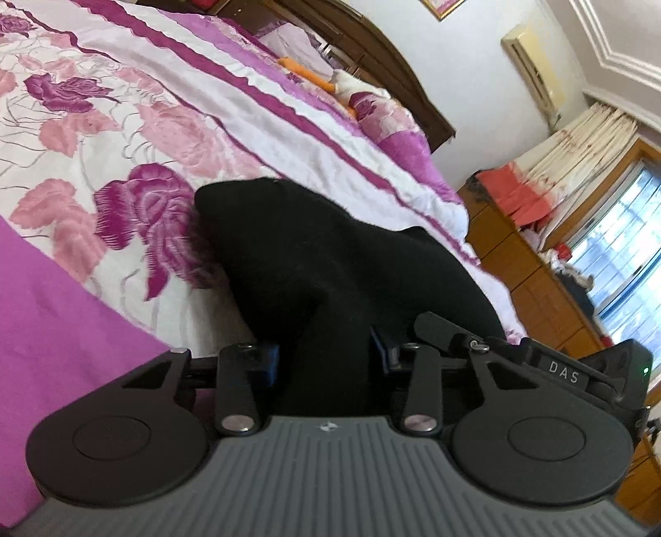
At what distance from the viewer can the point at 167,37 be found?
0.492 m

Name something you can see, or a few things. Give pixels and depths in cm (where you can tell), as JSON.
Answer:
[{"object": "orange soft toy", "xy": [306, 77]}, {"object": "rose-patterned bedspread", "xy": [124, 136], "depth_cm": 17.7}, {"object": "black garment", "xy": [314, 256], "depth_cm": 16.5}, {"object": "pillows", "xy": [388, 120], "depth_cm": 116.5}, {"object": "wide bed", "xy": [215, 136], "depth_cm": 28.7}]

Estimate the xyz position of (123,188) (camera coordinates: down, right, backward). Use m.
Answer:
(-0.043, -0.124, -0.152)

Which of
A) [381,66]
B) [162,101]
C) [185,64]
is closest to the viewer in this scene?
[162,101]

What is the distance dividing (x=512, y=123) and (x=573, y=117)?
0.805 meters

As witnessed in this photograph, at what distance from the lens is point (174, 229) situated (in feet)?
0.545

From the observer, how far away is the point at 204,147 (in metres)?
0.258

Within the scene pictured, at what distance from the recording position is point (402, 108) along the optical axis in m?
1.238

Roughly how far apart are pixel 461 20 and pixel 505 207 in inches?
59.79

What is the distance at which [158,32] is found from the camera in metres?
0.470

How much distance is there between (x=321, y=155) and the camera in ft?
1.506

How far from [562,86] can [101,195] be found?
3.219 meters

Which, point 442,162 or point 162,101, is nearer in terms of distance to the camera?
point 162,101

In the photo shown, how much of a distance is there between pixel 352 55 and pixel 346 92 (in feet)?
2.200

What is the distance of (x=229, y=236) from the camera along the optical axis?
0.539ft

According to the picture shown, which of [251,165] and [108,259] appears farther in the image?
[251,165]

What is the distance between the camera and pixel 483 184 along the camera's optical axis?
233.2 centimetres

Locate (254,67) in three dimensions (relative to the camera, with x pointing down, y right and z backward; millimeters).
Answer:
(-639, -251, -859)
